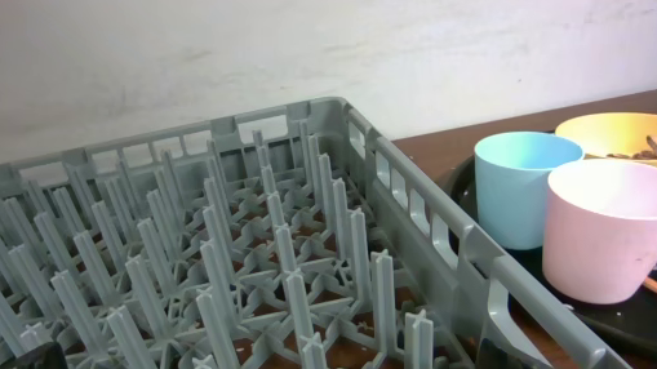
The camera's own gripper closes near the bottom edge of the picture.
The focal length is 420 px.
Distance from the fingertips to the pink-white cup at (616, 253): 28 cm.
